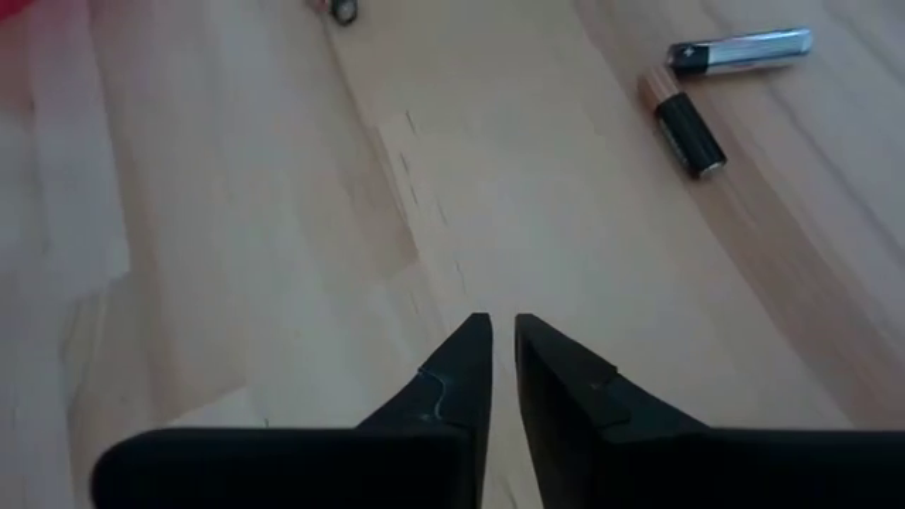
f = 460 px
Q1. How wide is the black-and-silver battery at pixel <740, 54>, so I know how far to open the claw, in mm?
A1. 14

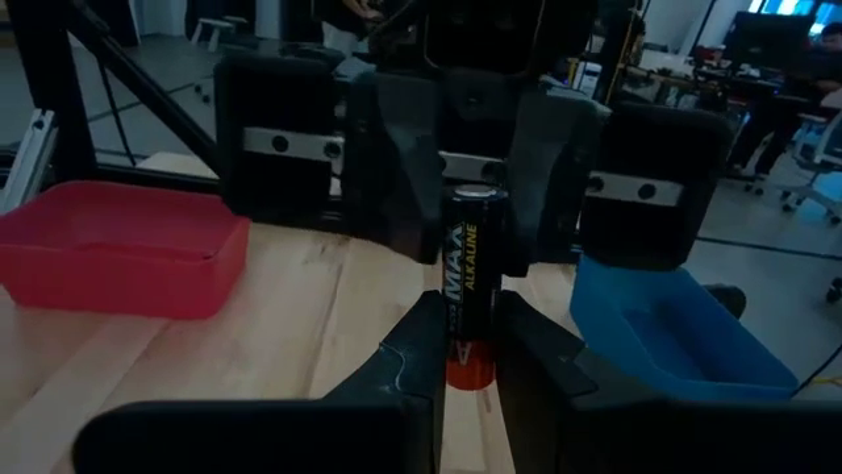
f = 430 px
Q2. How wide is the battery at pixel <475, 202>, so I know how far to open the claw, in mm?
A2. 12

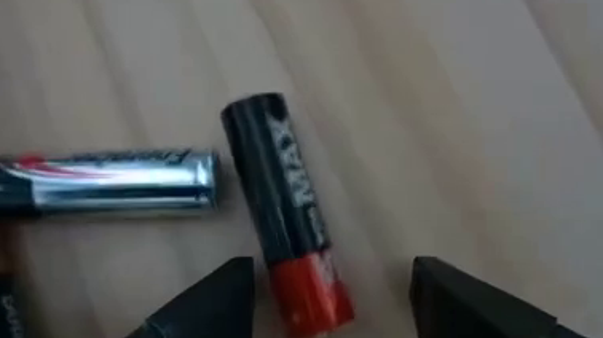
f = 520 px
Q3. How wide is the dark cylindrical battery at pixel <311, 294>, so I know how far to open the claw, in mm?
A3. 13

